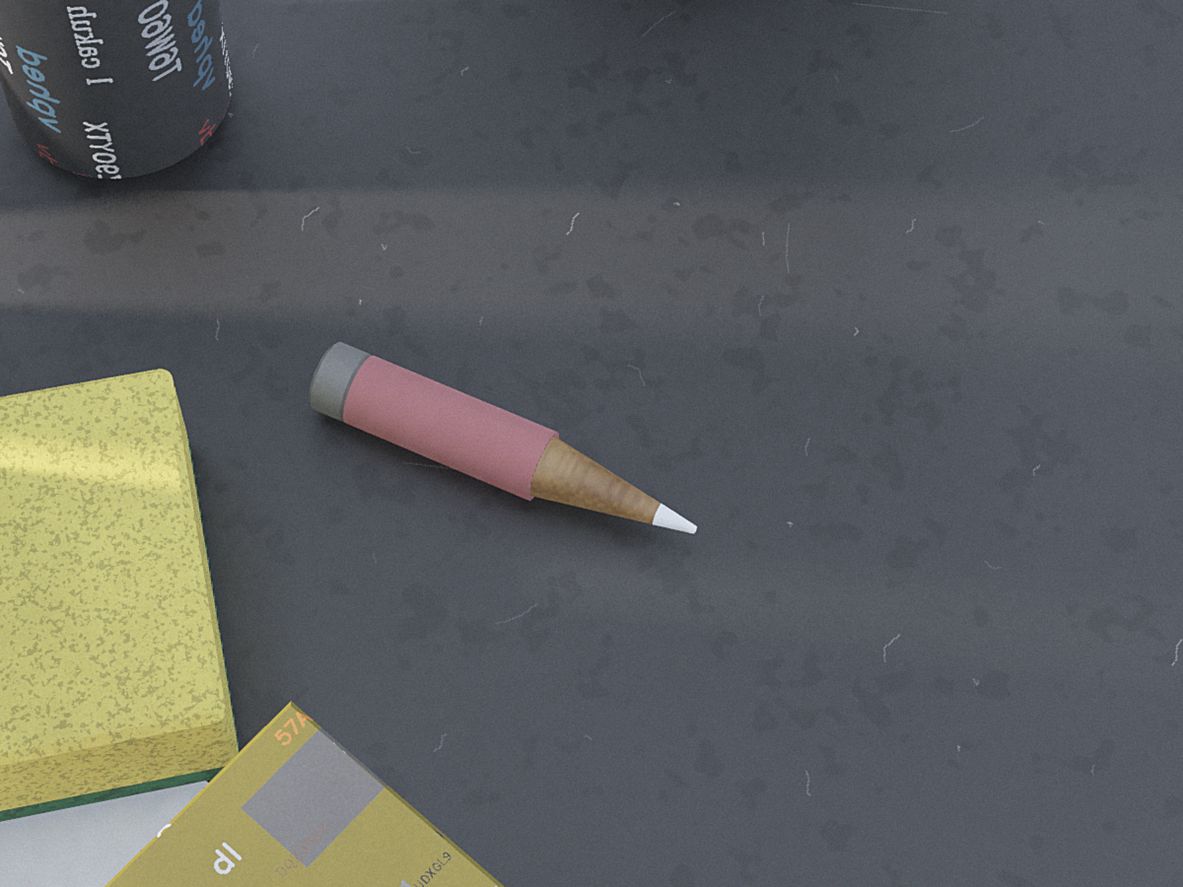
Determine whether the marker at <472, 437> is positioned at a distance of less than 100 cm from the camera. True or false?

True

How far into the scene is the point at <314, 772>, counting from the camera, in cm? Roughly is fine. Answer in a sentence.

From where the picture was taken, the point at <314, 772> is about 38 cm away.

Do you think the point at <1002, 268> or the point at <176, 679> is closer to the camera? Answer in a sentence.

When the point at <1002, 268> and the point at <176, 679> are compared by distance to the camera, the closer is the point at <176, 679>.

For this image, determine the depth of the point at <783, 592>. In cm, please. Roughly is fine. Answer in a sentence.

The photo places the point at <783, 592> at a depth of 58 cm.

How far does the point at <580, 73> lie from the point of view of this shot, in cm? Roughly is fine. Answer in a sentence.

By my estimate, the point at <580, 73> is 65 cm from the camera.

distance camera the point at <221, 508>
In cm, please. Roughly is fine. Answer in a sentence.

By my estimate, the point at <221, 508> is 58 cm from the camera.

